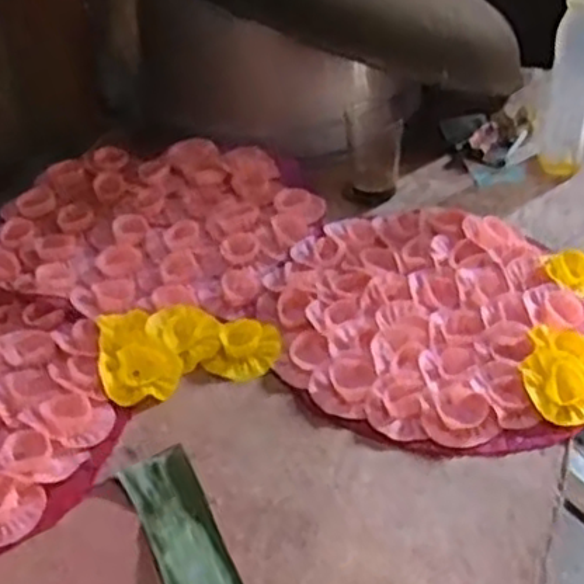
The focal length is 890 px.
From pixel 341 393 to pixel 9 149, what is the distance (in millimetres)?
730

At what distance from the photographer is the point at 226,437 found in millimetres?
763

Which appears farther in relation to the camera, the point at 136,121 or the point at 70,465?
the point at 136,121

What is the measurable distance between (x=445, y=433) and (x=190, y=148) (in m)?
0.534

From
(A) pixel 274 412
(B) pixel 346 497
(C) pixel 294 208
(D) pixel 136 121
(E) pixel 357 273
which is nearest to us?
(B) pixel 346 497

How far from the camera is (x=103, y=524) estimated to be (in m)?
0.676

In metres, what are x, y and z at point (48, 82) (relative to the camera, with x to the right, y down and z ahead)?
(-0.335, -0.286, 1.284)

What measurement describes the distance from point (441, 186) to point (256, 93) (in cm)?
24.6

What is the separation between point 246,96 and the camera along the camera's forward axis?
42.90 inches

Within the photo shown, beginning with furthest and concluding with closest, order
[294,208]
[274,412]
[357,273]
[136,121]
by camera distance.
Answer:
[136,121]
[294,208]
[357,273]
[274,412]

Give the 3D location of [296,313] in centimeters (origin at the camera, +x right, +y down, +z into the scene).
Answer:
(0.5, 2.2, 86.7)

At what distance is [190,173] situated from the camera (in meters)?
1.076

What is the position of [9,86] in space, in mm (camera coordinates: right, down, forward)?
(-384, -277, 1271)

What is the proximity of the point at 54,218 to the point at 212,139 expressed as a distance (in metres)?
0.221

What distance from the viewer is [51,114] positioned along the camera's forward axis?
4.285 feet

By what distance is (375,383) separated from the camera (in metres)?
0.777

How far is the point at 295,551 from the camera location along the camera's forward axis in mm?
656

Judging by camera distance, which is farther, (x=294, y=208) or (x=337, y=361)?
(x=294, y=208)

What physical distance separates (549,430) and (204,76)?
61.2 cm

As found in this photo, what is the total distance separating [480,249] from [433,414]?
246mm

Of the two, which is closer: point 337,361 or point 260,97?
point 337,361

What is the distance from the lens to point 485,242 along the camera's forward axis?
936mm

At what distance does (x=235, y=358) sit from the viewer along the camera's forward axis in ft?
2.723
